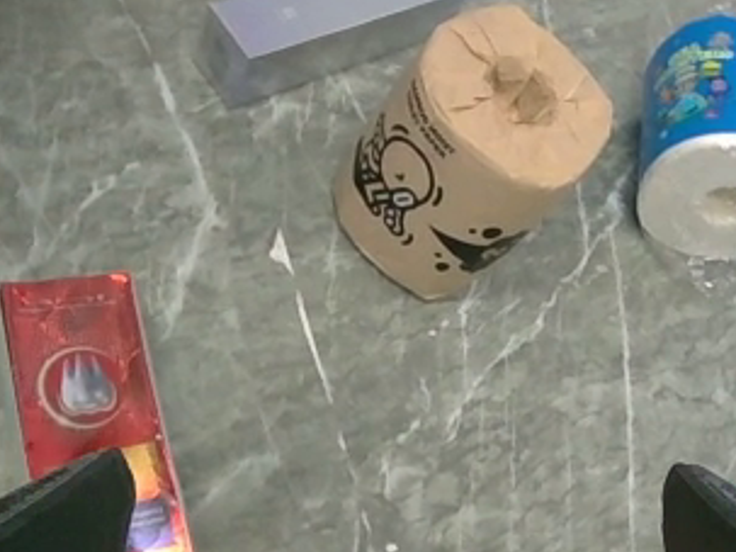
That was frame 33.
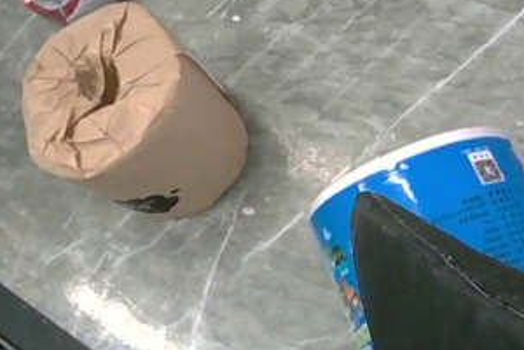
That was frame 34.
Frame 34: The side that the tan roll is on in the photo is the left.
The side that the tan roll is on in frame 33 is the right.
